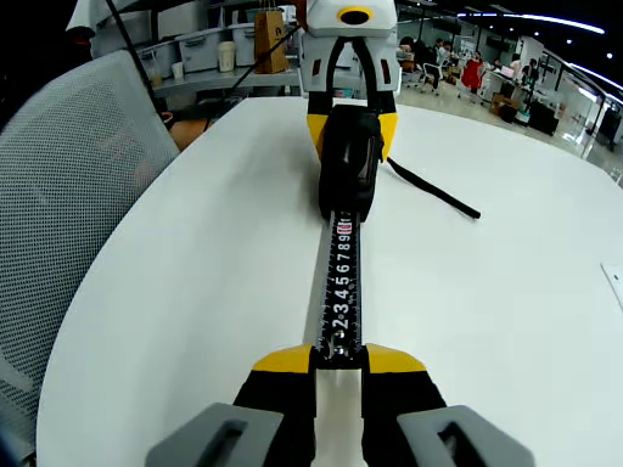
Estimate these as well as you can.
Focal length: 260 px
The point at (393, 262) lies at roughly 19.5 centimeters from the camera.
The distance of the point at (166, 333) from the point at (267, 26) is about 105.8 centimeters.
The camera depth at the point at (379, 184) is 27.1 centimeters.
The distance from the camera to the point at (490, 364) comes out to 12.6 centimeters.
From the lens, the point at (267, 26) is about 74.9 centimeters away.
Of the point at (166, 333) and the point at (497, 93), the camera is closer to the point at (166, 333).
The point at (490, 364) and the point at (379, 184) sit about 21.0 centimeters from each other.
